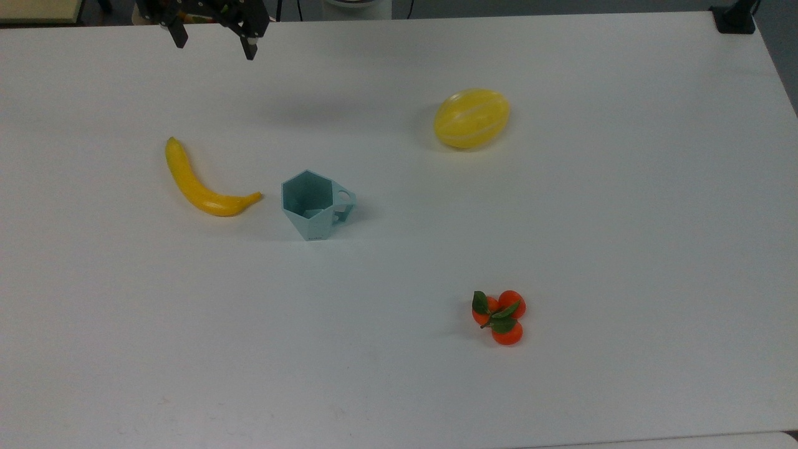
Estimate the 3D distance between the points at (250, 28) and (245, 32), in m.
0.011
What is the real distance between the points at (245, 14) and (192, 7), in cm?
6.5
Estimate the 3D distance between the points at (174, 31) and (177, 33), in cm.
0.9
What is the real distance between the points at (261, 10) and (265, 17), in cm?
1.2
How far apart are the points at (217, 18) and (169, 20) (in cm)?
7.3
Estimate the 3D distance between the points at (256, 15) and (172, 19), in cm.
10.5
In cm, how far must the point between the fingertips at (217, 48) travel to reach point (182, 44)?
4.4
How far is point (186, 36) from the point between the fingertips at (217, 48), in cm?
4.5
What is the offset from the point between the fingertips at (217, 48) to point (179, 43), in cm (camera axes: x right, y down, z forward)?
-4.5, -0.4, -1.1
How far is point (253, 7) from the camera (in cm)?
62.4
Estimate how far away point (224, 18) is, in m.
0.635
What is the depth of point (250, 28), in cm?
64.6
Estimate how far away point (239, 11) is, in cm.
65.2
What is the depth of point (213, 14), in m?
0.630
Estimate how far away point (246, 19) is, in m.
0.632
